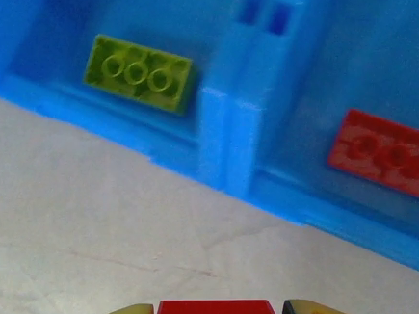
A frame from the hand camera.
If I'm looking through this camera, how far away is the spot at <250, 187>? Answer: 0.175 m
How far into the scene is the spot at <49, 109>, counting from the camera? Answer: 0.209 m
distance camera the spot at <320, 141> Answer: 0.226 m
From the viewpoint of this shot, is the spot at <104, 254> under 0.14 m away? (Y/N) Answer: N
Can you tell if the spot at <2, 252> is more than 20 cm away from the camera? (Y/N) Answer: Y
